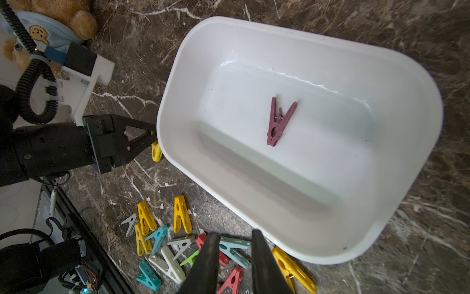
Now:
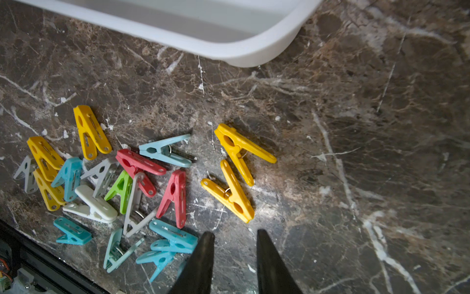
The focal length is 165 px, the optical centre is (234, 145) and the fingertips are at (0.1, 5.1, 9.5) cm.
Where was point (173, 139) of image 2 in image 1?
[239, 245]
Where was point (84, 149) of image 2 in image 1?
[175, 226]
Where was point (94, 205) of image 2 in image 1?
[172, 266]
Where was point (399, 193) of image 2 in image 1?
out of view
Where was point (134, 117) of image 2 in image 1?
[212, 214]
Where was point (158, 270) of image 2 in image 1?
out of view
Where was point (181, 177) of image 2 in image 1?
[241, 273]
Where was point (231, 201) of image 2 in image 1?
out of view
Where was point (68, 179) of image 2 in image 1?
[158, 240]
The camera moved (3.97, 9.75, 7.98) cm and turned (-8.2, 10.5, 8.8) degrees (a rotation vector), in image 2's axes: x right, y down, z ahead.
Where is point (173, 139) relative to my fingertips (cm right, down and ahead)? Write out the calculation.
Match in image 1: (239, 245)
Lens distortion: small, but non-square pixels can throw off triangulation
Depth by eye ≈ 15.3 cm
Right of the camera = (x - centre x) * depth / focal length = (173 - 234) * 15.3 / 165 = -5.7 cm
Down from the camera = (y - centre y) * depth / focal length = (139 - 145) * 15.3 / 165 = -0.6 cm
Offset = (right, down, depth) - fingertips = (-5.7, -0.6, 15.3) - (0.1, 5.1, 9.5) = (-5.8, -5.7, 5.8) cm
Between the fingers? no
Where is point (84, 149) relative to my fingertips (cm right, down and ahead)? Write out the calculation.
Match in image 1: (175, 226)
Lens distortion: small
With the camera's turn undone = (175, 226) rotated by (8.2, -10.5, -8.8) degrees = (155, 214)
Disparity in x = 155 - 84 = 71 px
Pixels from centre = 155 - 234 = -79 px
Depth = (focal length * move right - pixels from centre * move ahead) / disparity = (165 * 3.97 - (-79) * 7.98) / 71 = (655.05 - (-630.42)) / 71 = 1285.47 / 71 = 18.1 cm
Right of the camera = (x - centre x) * depth / focal length = (84 - 234) * 18.1 / 165 = -16.5 cm
Down from the camera = (y - centre y) * depth / focal length = (149 - 145) * 18.1 / 165 = 0.4 cm
Offset = (right, down, depth) - fingertips = (-16.5, 0.4, 18.1) - (0.1, 5.1, 9.5) = (-16.6, -4.7, 8.6) cm
Between the fingers? no
